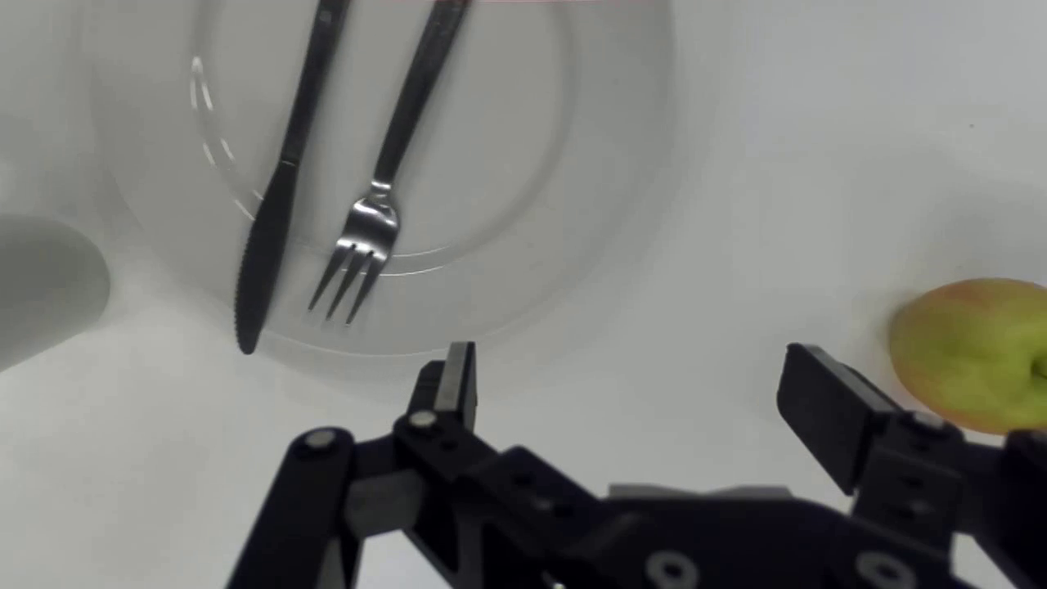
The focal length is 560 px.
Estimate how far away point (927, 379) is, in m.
0.246
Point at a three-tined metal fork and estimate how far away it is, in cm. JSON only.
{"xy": [372, 222], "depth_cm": 27.1}
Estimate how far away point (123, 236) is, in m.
0.284
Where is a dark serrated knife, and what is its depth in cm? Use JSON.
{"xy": [267, 238], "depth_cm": 26.1}
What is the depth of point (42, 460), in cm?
30.6
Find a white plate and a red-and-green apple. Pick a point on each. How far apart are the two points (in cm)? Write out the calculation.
White plate: at (540, 146), depth ≈ 26.5 cm
Red-and-green apple: at (968, 332), depth ≈ 23.4 cm
Gap in the image plane ≈ 19.8 cm
Depth gap = 26.5 - 23.4 = 3.1 cm
Straight-line distance = sqrt(gap in the image plane^2 + depth gap^2) = sqrt(19.8^2 + 3.1^2) = 20.0 cm
